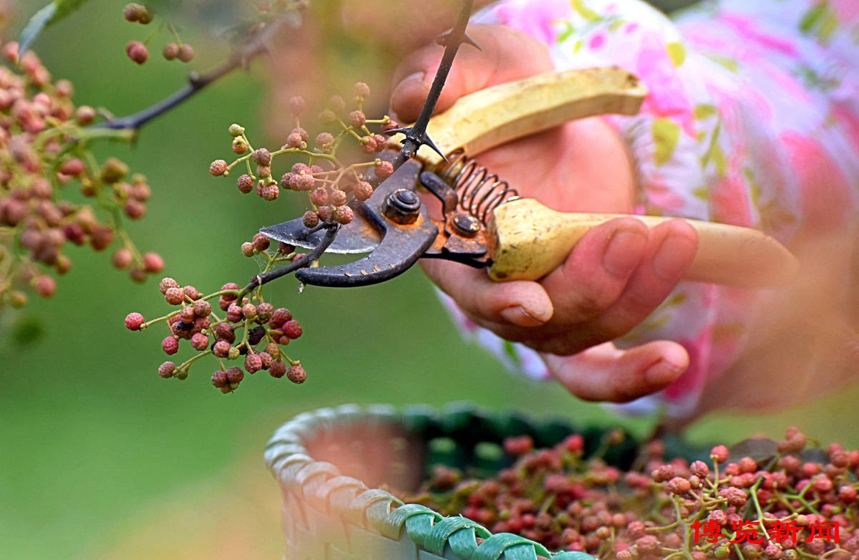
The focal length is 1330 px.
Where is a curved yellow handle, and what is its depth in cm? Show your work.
Location: (557, 235)
Edges: (490, 235), (797, 263)
Size in pixels = √((797 − 490)² + (263 − 235)²) = 308 px
Physical size ≈ 11.2 cm
Distance = focal length × physical size / size in pixels = 1330 × 11.2 / 308 = 48.4 cm
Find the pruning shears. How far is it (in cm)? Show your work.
Location: (500, 209)
Edges: (259, 230), (779, 243)
Size in pixels = √((779 − 259)² + (243 − 230)²) = 520 px
Physical size ≈ 19.0 cm
Distance = focal length × physical size / size in pixels = 1330 × 19.0 / 520 = 48.6 cm
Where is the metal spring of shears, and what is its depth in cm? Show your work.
Location: (475, 185)
Edges: (445, 163), (498, 205)
Size in pixels = √((498 − 445)² + (205 − 163)²) = 68 px
Physical size ≈ 2.5 cm
Distance = focal length × physical size / size in pixels = 1330 × 2.5 / 68 = 48.9 cm
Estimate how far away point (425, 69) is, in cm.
47.8
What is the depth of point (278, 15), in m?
0.35
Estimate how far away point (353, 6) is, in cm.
37.2
